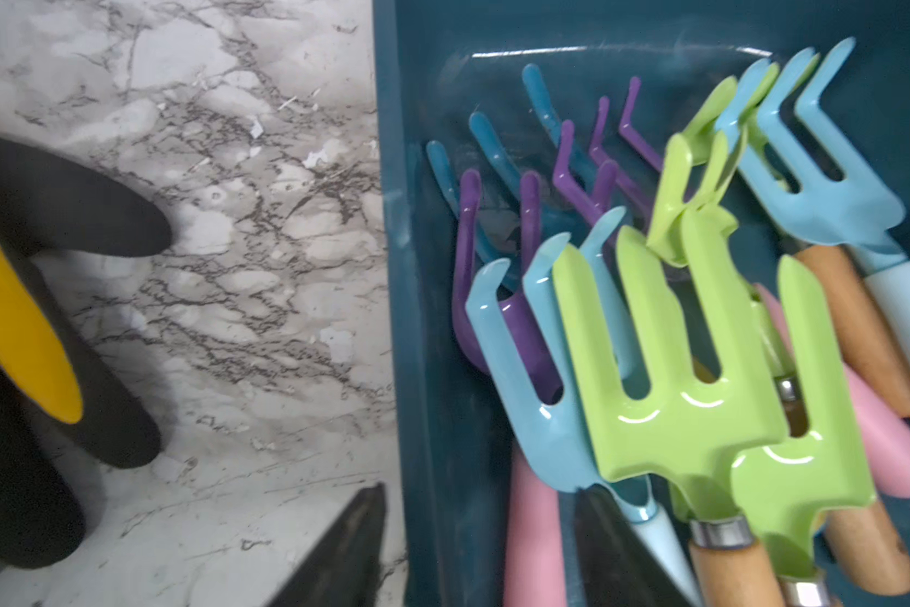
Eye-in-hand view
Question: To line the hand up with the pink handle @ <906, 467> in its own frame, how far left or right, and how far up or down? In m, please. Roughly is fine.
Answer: right by 0.18; down by 0.04

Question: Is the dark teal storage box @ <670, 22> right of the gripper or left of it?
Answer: right

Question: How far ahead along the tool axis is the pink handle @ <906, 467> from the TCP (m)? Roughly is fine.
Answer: 0.04

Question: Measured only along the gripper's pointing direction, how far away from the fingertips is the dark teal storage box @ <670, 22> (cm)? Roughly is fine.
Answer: 18

